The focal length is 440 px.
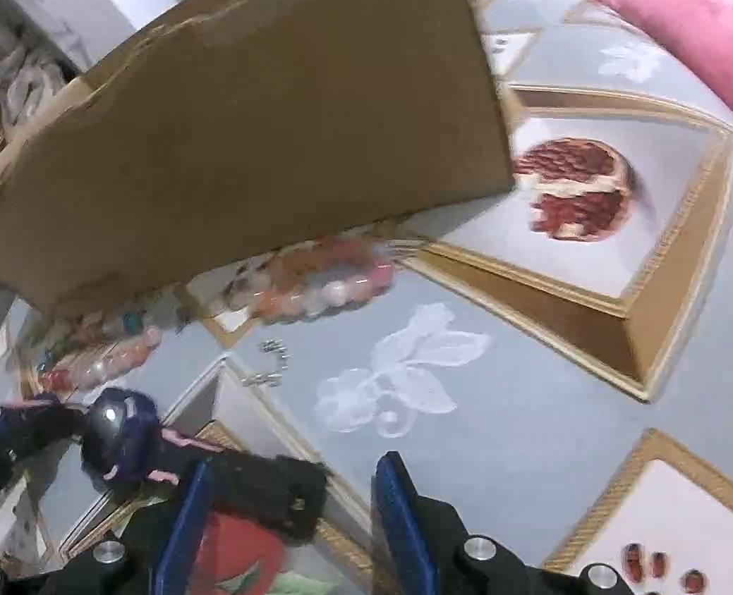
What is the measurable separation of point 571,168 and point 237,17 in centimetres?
14.1

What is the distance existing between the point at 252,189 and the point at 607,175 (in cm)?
15.0

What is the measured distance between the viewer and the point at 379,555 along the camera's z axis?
0.11 m

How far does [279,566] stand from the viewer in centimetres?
11.7

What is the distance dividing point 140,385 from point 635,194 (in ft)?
0.78

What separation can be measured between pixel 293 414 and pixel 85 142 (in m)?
0.14

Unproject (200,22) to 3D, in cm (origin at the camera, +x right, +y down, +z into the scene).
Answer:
(-4.9, -9.4, 11.5)

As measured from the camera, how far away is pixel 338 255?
190 mm

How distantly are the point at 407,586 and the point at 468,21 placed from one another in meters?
0.16

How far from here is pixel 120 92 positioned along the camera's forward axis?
13.1cm

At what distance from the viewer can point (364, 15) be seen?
11.9 cm

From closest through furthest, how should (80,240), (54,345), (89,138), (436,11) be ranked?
(436,11) → (89,138) → (80,240) → (54,345)

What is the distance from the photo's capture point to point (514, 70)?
0.23 m

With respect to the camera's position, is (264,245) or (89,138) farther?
(264,245)

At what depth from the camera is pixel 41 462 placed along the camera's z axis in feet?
0.60

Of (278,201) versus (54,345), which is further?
(54,345)

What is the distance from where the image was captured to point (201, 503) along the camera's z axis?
90 millimetres

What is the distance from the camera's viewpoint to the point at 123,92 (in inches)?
5.16

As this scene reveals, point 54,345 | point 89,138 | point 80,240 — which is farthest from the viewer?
point 54,345

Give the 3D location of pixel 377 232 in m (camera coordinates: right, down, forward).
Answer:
(0.005, -0.029, 0.191)

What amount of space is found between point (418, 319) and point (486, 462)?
58 millimetres

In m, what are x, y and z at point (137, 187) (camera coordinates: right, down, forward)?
(-0.099, -0.053, 0.170)

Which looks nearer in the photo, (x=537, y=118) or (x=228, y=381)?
(x=228, y=381)
